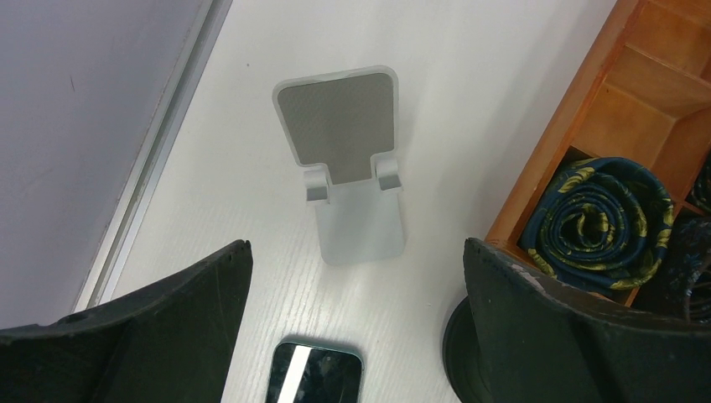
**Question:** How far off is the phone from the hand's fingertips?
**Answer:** 0.171m

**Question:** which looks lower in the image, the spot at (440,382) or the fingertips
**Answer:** The spot at (440,382)

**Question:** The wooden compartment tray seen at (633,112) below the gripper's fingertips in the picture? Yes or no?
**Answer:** No

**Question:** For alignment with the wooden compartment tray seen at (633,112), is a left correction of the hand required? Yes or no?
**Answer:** No

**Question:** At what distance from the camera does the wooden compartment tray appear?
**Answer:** 0.293m

